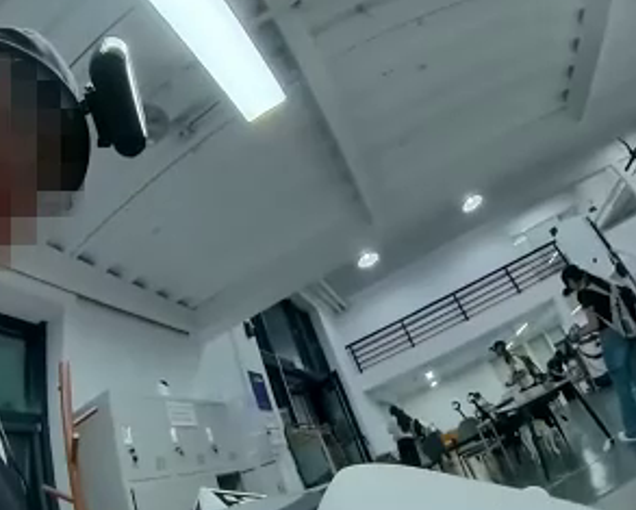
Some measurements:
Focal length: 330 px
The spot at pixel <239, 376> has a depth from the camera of 121.6 in.
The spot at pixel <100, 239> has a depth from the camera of 76.7 in.
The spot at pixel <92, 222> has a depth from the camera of 72.3 in.
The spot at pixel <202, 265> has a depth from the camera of 100.2 in.
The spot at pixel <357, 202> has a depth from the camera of 104.2 in.
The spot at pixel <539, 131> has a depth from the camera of 114.9 in.
